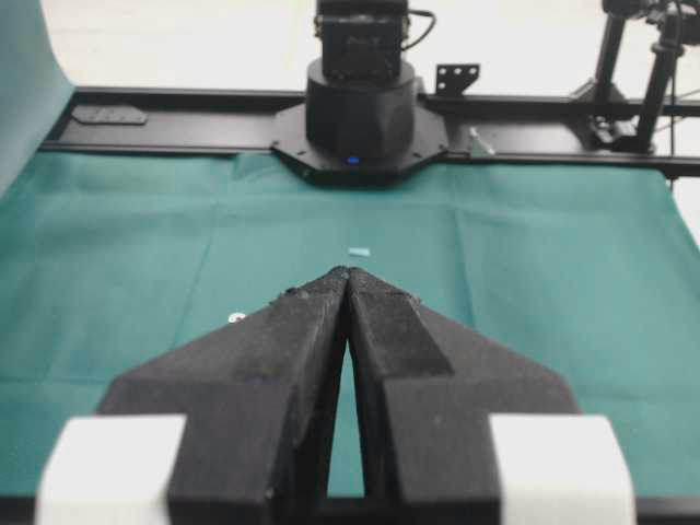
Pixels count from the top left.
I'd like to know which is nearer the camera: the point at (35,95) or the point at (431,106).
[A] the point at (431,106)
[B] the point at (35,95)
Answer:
B
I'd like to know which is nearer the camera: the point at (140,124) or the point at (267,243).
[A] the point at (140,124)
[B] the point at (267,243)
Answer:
B
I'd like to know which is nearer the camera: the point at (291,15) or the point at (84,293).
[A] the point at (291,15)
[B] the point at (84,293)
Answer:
B
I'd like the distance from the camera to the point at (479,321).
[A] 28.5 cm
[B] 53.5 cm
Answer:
B
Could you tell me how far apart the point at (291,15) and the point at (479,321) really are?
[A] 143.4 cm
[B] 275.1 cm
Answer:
B
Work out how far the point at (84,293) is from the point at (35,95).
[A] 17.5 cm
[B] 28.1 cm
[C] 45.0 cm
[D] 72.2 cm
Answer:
B
